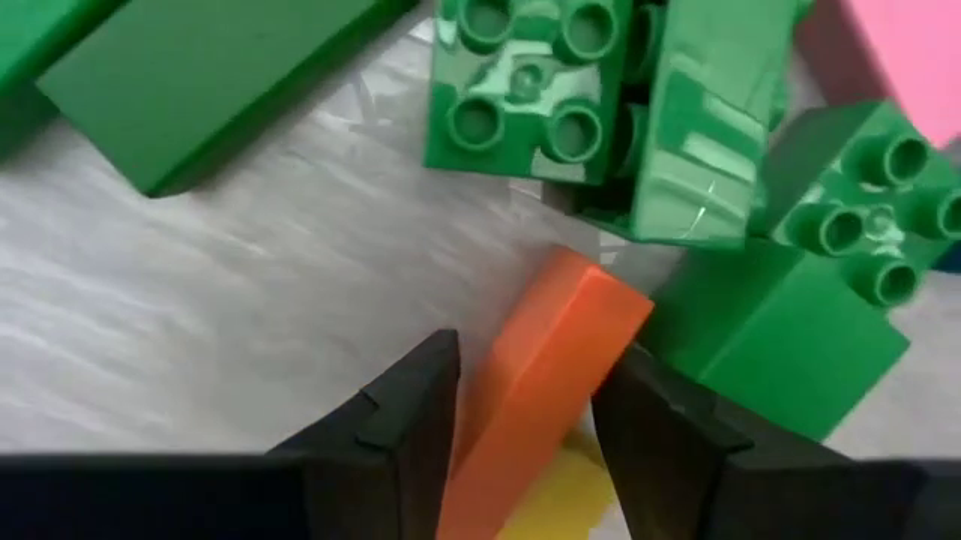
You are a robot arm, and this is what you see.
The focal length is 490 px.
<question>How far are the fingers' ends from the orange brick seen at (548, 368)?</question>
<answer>Around 21 mm, I'd say.</answer>
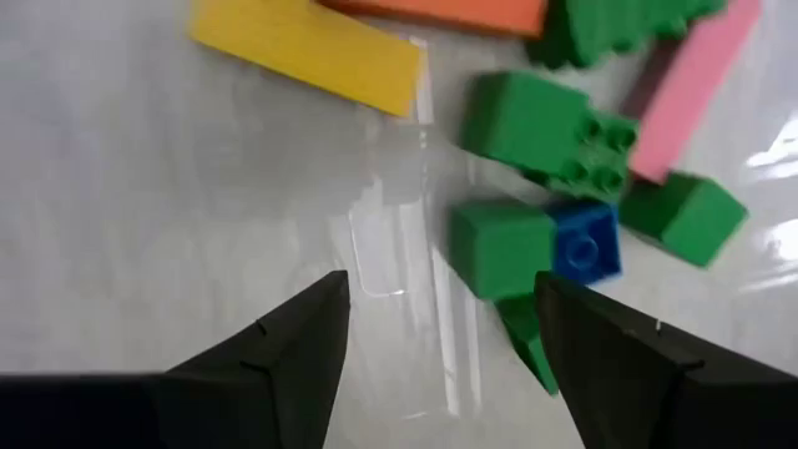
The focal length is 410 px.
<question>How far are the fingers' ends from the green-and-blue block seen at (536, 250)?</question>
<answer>Around 58 mm, I'd say.</answer>
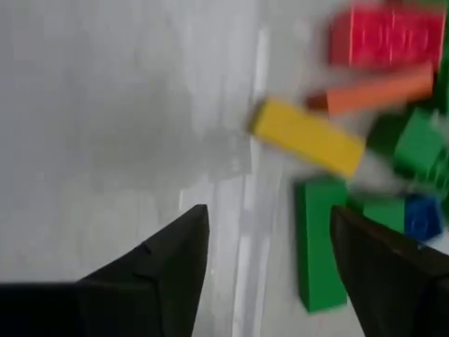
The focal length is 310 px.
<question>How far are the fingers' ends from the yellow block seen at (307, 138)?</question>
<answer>Around 89 mm, I'd say.</answer>
